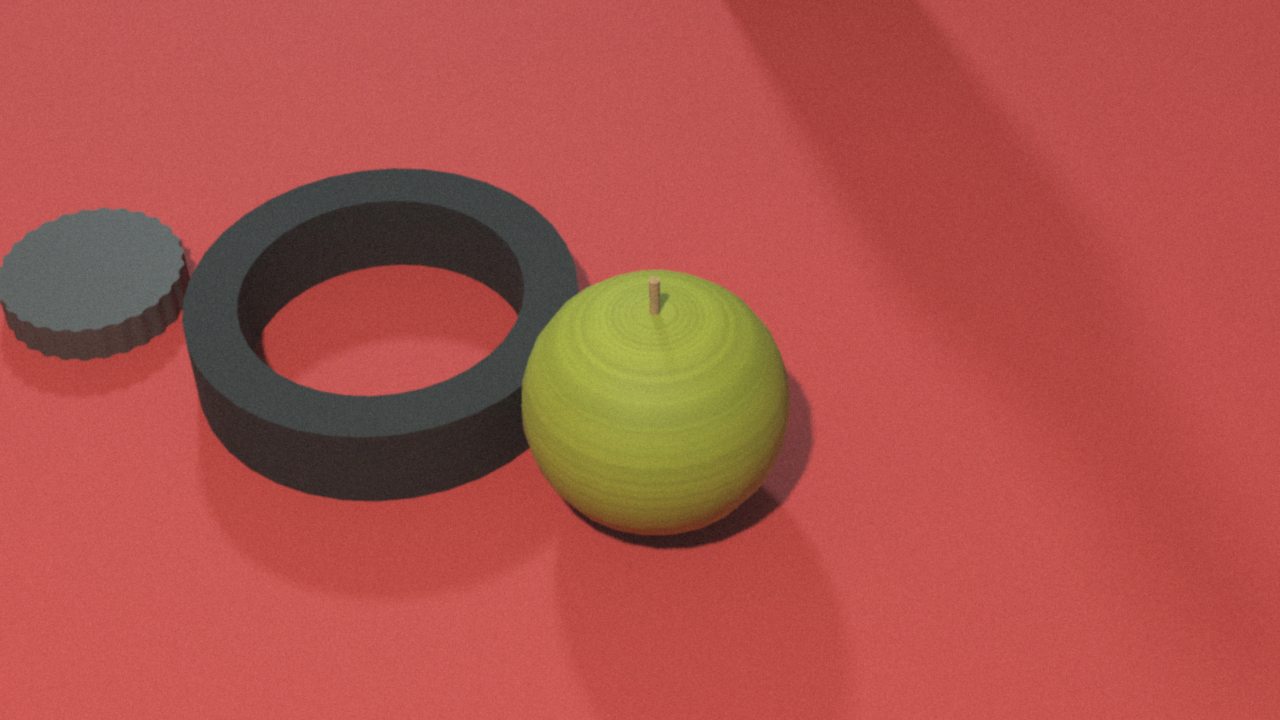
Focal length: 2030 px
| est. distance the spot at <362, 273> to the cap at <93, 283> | 0.074 meters |
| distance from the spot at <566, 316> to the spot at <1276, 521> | 0.186 meters |
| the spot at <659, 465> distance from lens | 0.469 meters |
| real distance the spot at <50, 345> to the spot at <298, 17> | 0.166 meters |
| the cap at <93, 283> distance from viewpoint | 0.561 meters |
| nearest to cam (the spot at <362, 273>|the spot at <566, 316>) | the spot at <566, 316> |
